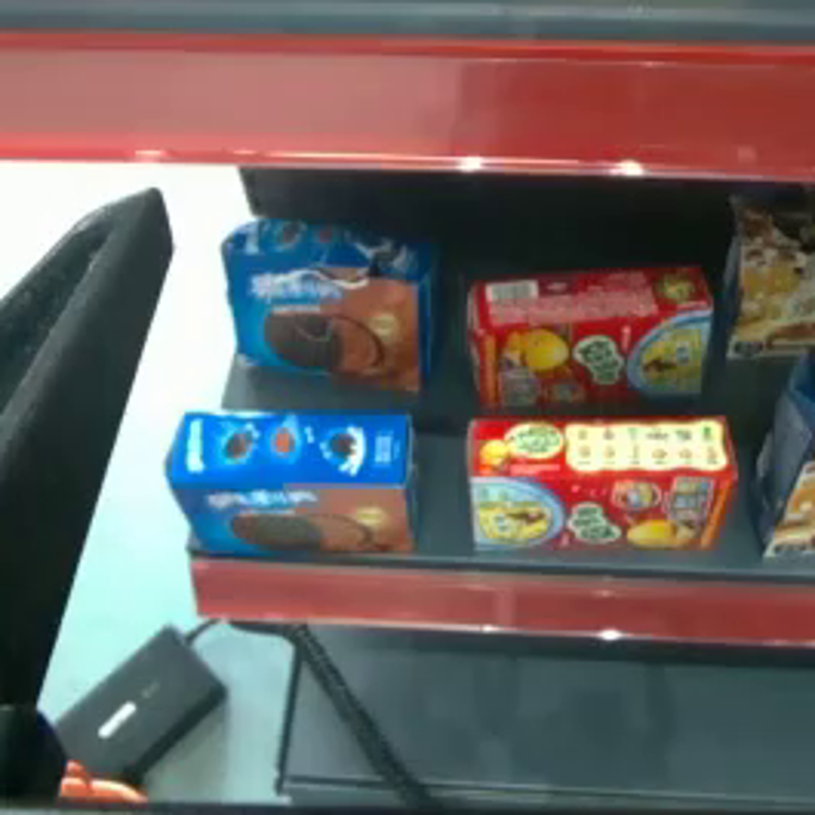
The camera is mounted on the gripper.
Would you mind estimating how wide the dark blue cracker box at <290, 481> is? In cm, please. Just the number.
8.2
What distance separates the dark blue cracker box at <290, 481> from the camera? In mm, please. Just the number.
543
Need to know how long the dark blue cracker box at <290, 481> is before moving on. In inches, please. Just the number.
5.1
